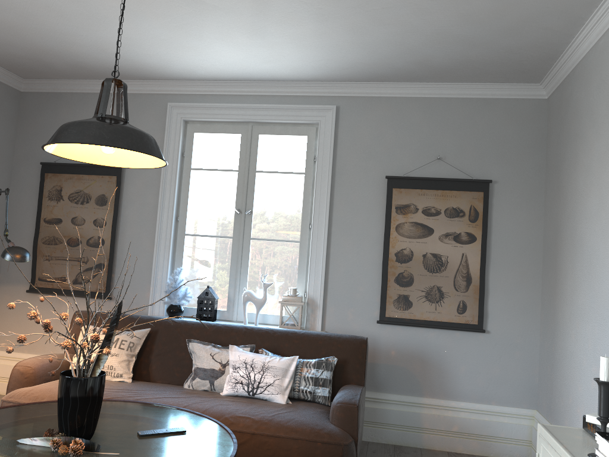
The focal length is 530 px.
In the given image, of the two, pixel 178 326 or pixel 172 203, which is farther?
pixel 172 203

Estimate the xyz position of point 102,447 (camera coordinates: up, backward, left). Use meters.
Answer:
(-0.89, -2.10, 0.80)

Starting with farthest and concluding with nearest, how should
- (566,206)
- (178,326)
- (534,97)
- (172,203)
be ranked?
(172,203) → (534,97) → (178,326) → (566,206)

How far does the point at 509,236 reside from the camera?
12.9 feet

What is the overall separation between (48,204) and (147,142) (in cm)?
288

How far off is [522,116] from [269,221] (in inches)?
83.2

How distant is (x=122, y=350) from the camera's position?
11.5 feet

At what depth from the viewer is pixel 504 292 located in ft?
12.8

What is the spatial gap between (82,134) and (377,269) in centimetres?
259

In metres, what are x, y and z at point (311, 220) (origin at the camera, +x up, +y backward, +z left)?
(0.04, -4.26, -0.06)

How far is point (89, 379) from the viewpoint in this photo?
212 cm

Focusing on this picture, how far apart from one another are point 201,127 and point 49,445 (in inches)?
116

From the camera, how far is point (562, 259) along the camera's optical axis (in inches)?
135

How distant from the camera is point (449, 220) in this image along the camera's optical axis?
3.98 meters

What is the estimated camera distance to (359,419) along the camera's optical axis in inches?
115

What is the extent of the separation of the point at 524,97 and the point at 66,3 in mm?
3230

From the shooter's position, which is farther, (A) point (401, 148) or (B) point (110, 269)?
(B) point (110, 269)

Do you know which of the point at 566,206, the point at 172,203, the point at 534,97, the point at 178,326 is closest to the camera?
the point at 566,206

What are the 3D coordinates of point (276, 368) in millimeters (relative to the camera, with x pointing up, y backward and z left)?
(-874, -3227, 169)

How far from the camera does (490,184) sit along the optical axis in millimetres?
3993

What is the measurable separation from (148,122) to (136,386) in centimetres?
226

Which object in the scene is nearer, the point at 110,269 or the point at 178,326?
the point at 178,326

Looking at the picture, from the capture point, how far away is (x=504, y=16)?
2.97 metres
